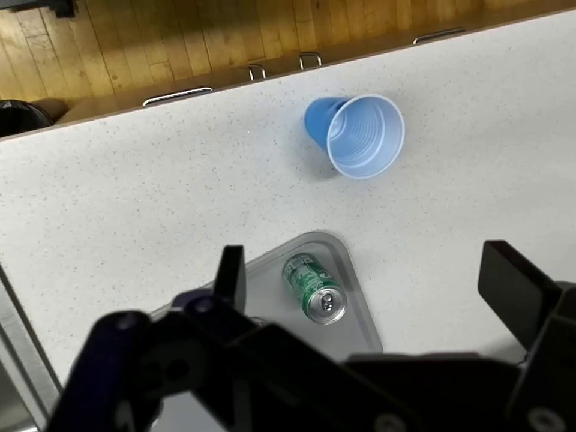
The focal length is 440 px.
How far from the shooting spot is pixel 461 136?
0.65 m

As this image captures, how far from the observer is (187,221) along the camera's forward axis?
560mm

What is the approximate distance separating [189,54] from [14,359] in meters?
1.01

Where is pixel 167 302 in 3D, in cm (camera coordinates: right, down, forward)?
(-16.3, 11.7, 58.9)

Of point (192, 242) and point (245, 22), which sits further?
point (245, 22)

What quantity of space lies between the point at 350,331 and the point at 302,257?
0.17m

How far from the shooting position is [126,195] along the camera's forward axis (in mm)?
525

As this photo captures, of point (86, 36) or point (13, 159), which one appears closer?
point (13, 159)

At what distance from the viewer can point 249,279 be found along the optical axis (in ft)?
2.02

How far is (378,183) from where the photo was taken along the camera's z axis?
0.63m

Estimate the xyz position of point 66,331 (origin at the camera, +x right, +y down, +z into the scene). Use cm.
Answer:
(-28.5, 14.8, 55.9)

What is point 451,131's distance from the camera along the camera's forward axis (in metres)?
0.64

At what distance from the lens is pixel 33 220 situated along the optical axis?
50.2cm

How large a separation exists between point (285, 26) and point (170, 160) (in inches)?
39.17

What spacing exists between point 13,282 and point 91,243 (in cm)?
10.0

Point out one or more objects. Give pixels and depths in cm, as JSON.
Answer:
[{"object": "blue cup", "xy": [357, 137], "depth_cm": 54.6}, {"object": "tray", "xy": [353, 281], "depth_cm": 66.5}, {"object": "green can", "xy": [314, 288], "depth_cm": 53.5}]

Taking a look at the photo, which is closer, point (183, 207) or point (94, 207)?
point (94, 207)

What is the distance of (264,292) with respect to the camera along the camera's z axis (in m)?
0.63
